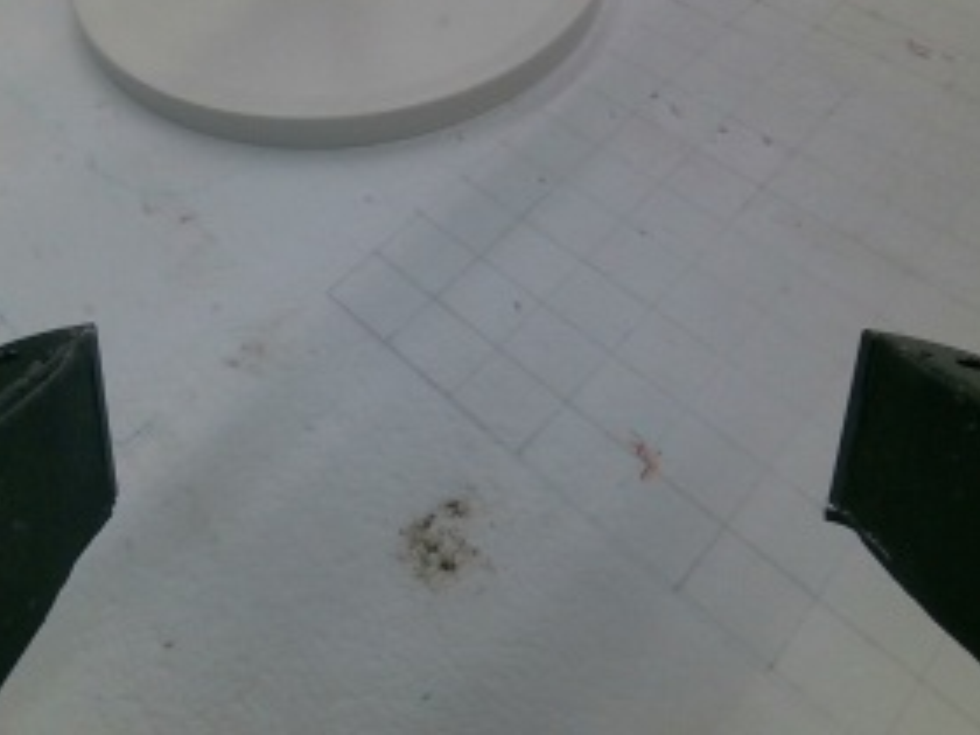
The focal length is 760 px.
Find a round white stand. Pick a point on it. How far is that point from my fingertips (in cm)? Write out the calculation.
Where the fingertips would meet: pixel (460, 365), depth ≈ 11.4 cm
Round white stand: pixel (288, 40), depth ≈ 27.0 cm
Ahead = object depth − fingertip depth = 27.0 − 11.4 = 15.6 cm
Right of the fingertips ≈ -4.8 cm
Down from the fingertips ≈ -10.5 cm
Distance = √(ahead² + right² + down²) = √(15.6² + (-4.8)² + (-10.5)²) = 19.4 cm
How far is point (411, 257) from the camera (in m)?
0.23
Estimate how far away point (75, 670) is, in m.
0.18
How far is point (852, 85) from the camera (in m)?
0.26
